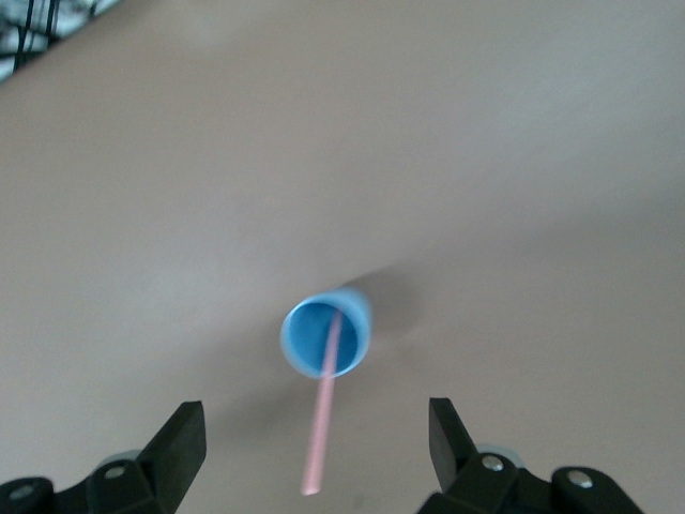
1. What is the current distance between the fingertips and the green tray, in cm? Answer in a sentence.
No green tray in view, so I can't say.
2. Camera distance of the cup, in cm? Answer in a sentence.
In camera coordinates, the cup has a depth of 44.3 cm.
